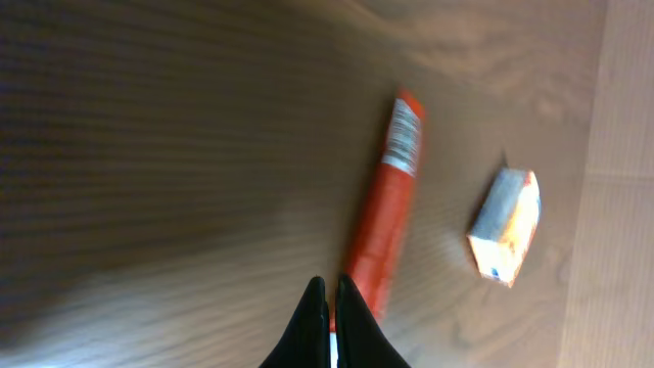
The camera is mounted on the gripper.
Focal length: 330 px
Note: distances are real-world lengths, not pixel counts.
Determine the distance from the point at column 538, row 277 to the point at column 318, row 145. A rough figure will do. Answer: Approx. 39 cm
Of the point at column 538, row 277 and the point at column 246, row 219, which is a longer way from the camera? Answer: The point at column 538, row 277
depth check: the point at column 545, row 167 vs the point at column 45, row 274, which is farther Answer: The point at column 545, row 167
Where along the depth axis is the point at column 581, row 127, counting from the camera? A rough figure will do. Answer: Approx. 46 cm
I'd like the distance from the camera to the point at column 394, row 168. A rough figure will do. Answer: Approx. 16 cm
